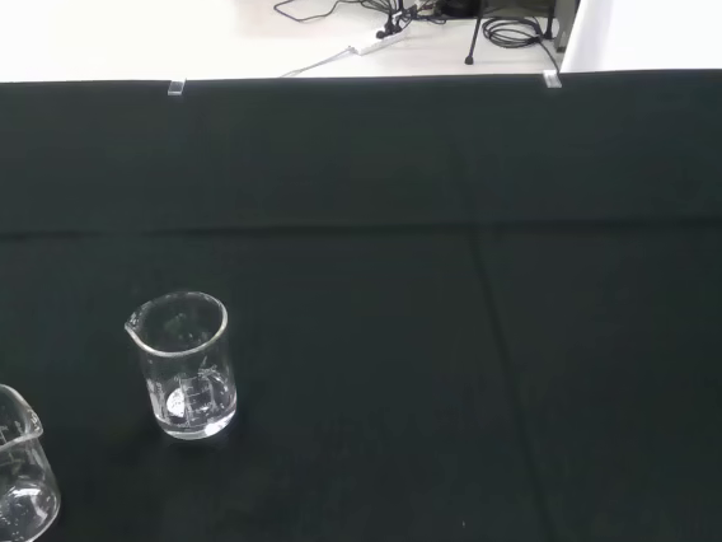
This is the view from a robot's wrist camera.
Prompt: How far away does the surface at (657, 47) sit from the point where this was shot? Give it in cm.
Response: Around 164.4 cm.

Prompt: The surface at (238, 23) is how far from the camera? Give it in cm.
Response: Around 284.2 cm.

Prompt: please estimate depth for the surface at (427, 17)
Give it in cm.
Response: Around 290.3 cm.

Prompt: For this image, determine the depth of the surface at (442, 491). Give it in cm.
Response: Around 56.0 cm.

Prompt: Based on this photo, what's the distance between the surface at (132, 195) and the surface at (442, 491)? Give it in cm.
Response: Around 47.7 cm.

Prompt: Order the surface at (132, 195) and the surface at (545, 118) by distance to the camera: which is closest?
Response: The surface at (132, 195).

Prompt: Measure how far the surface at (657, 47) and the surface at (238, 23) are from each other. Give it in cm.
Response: Around 166.2 cm.

